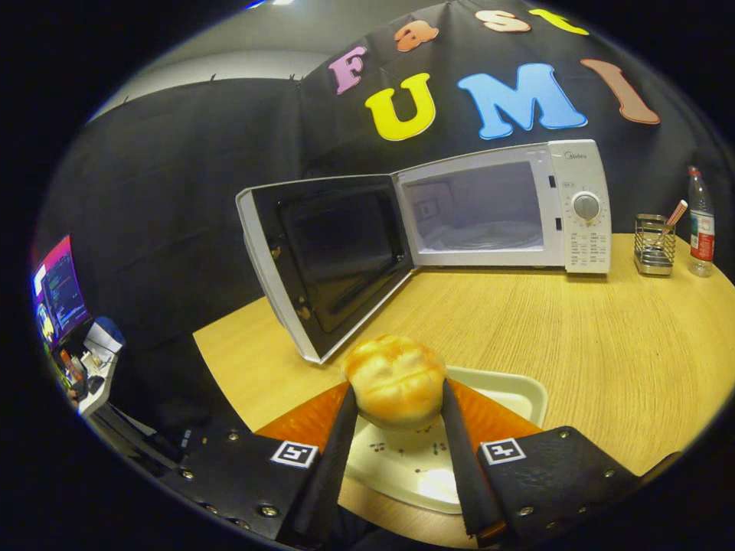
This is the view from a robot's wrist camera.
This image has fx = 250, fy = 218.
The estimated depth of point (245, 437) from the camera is 2.6 inches.
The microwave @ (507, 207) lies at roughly 16.1 inches from the camera.
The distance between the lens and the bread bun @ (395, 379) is 4.8 inches.
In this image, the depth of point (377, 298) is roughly 16.2 inches.
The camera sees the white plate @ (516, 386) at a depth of 6.2 inches.
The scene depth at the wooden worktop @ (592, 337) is 7.1 inches.
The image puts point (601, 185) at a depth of 8.5 inches.
